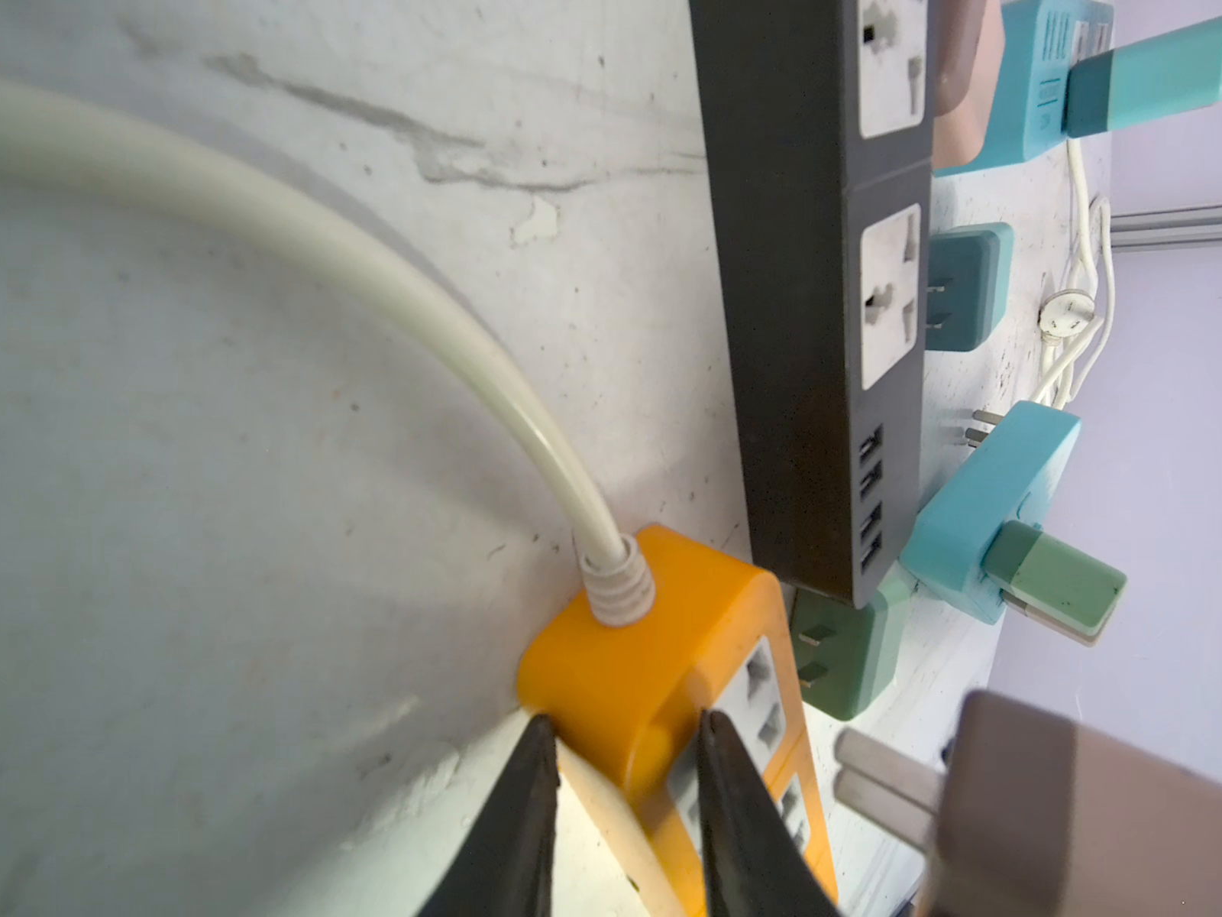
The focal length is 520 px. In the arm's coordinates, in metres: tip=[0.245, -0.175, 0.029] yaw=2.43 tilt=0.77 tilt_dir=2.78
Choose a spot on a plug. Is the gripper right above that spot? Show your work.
Plug: at (1140, 819)
Going straight down, the gripper lands at: (626, 749)
Offset right in the picture ≈ 0.027 m
Offset up in the picture ≈ 0.015 m (as if seen from straight overhead; perspective puts the point's pixel below the landing spot)
Picture right, in the arm's axes = (cos(yaw), sin(yaw)) = (cos(2.43), sin(2.43)) = (-0.757, 0.653)
Picture up, in the arm's axes = (-sin(yaw), cos(yaw)) = (-0.653, -0.757)
Move = offset right × picture right + offset up × picture up = 0.027 × (-0.757, 0.653) + 0.015 × (-0.653, -0.757) = (-0.030, 0.006) m
New position = tip + move = (0.245, -0.175) + (-0.030, 0.006) = (0.215, -0.169) m
Distance to move = √((-0.030)² + 0.006²) = 0.031 m
Lined up (within 0.02 m)? 0.031 ≥ 0.02, so no
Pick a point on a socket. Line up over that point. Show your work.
Socket: at (648, 659)
Going straight down, the gripper lands at: (626, 749)
Offset right in the picture ≈ 0.004 m
Offset up in the picture ≈ 0.017 m
Picture right, in the arm's axes = (cos(yaw), sin(yaw)) = (cos(2.43), sin(2.43)) = (-0.757, 0.653)
Picture up, in the arm's axes = (-sin(yaw), cos(yaw)) = (-0.653, -0.757)
Move = offset right × picture right + offset up × picture up = 0.004 × (-0.757, 0.653) + 0.017 × (-0.653, -0.757) = (-0.014, -0.010) m
New position = tip + move = (0.245, -0.175) + (-0.014, -0.010) = (0.231, -0.185) m
Distance to move = √((-0.014)² + (-0.010)²) = 0.017 m
Lined up before moving (within 0.02 m)? 0.017 < 0.02, so yes
